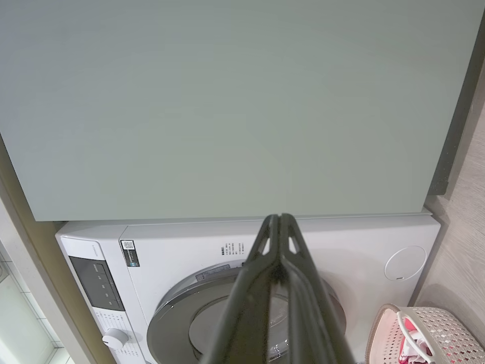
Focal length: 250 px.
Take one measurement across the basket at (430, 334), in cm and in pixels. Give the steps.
Physical span ≈ 23.9 cm
Edge pixels: (370, 334), (471, 334)
Span in the image = 471 - 370 = 101 px
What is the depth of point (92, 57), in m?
0.363
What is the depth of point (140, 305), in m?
0.577
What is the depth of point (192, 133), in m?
0.432
